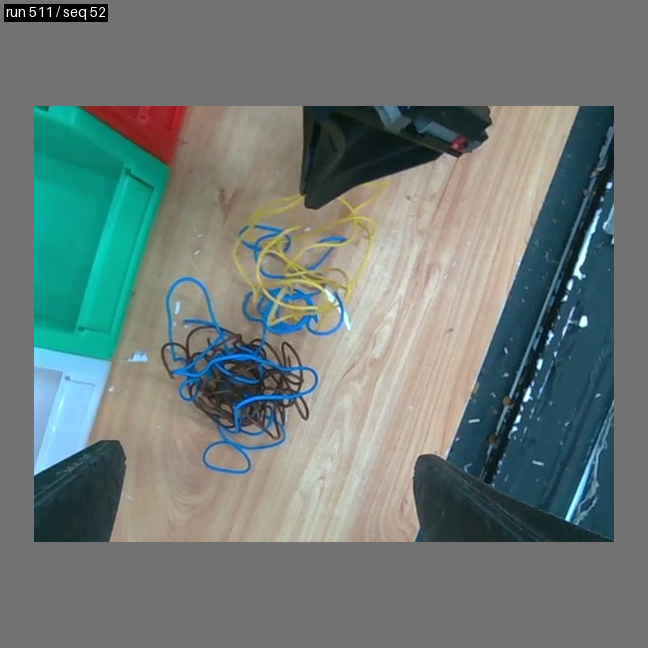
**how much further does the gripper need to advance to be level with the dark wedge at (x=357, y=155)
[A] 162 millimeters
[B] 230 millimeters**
A

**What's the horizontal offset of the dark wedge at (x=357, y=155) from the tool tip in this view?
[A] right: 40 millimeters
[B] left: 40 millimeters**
A

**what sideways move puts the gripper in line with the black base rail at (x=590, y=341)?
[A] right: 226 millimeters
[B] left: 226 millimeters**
A

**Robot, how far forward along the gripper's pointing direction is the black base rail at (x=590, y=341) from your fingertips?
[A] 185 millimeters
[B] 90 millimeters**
A

